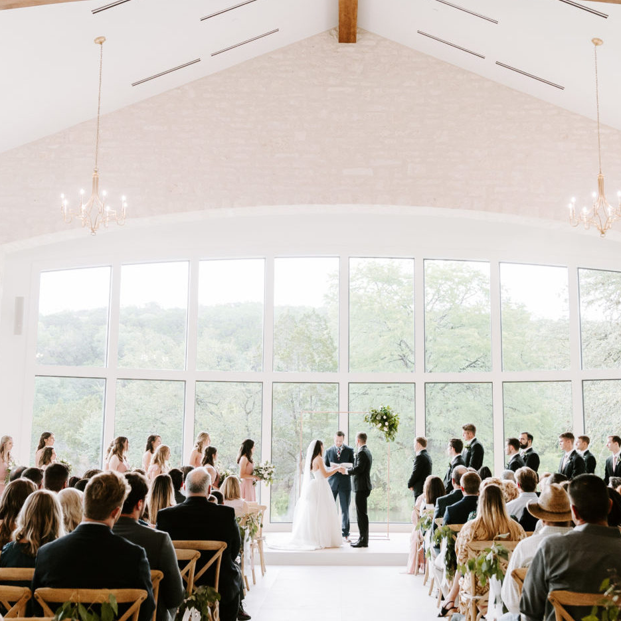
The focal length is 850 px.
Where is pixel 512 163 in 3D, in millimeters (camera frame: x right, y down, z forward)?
(2596, -1886, 10812)

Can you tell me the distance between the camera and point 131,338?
12.4 meters

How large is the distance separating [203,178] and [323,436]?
4071 mm

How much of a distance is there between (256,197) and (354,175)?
4.22ft

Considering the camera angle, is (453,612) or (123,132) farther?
(123,132)

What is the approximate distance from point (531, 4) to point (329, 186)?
11.1 feet

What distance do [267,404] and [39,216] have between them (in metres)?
4.07

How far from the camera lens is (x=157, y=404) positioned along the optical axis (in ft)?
40.5

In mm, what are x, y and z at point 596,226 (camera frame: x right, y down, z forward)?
(3539, -1034, 10423)

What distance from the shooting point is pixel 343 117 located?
10993 millimetres

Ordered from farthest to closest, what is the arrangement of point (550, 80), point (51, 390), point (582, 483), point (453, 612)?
point (51, 390), point (550, 80), point (453, 612), point (582, 483)

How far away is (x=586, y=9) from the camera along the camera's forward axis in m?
8.38

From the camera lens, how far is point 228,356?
12460mm

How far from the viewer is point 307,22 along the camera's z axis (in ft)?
35.4

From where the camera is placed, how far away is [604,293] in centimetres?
1206

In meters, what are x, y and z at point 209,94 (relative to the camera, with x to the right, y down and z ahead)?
(-1.33, -2.84, 11.11)

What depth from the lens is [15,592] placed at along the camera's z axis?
3376mm

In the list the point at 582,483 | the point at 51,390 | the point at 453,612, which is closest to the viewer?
the point at 582,483

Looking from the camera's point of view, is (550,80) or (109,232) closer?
(550,80)

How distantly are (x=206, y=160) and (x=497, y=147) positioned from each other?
148 inches

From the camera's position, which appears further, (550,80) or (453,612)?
(550,80)

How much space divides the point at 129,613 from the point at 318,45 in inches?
364

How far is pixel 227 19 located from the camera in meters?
9.92
